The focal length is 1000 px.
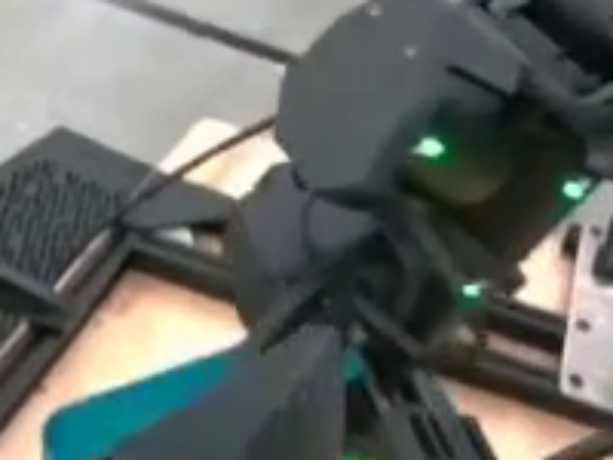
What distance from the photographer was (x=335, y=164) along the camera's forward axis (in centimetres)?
32.4

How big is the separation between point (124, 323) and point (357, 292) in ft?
0.938

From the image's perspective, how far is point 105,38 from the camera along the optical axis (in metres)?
2.524

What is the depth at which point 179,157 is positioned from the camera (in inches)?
29.09

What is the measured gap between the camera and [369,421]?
384 mm

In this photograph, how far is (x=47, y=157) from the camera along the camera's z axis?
3.813ft

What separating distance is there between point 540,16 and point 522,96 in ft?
0.159

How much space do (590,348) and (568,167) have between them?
0.314m

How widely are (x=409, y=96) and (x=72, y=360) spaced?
34.8 centimetres

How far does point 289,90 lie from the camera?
0.345 m

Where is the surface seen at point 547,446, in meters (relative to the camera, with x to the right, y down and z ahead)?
(0.147, 0.132, 0.595)

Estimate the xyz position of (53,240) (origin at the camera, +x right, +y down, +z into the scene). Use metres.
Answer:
(-0.248, 0.009, 1.064)

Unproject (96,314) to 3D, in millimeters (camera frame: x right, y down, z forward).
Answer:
(-120, 49, 624)

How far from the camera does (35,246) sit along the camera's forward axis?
3.453ft

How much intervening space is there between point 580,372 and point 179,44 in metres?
2.076

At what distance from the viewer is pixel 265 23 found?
8.965 ft

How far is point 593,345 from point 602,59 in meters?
0.339

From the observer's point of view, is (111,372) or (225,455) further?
(111,372)

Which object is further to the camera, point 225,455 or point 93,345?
point 93,345

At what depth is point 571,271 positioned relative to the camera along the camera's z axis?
71.8 centimetres
